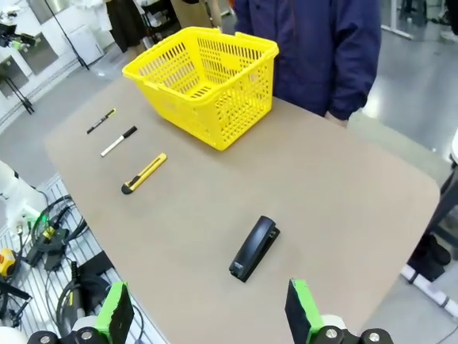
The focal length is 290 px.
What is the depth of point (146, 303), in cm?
52.6
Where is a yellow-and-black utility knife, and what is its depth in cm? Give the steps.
Position in the image: (145, 172)
Edge pixels: (123, 192), (167, 156)
Size in pixels = √((167 - 123)² + (192 - 156)²) = 57 px
True size ≈ 14.3 cm
Depth = focal length × true size / size in pixels = 290 × 14.3 / 57 = 72.8 cm
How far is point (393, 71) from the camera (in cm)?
198.4
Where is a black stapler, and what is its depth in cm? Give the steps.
Position in the image: (253, 248)
Edge pixels: (235, 277), (273, 220)
Size in pixels = √((273 - 235)² + (277 - 220)²) = 69 px
True size ≈ 11.8 cm
Depth = focal length × true size / size in pixels = 290 × 11.8 / 69 = 49.6 cm
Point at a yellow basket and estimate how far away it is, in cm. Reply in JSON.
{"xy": [189, 78], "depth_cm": 84.3}
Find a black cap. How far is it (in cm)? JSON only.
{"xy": [131, 131], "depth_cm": 84.4}
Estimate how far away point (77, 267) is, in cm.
80.3
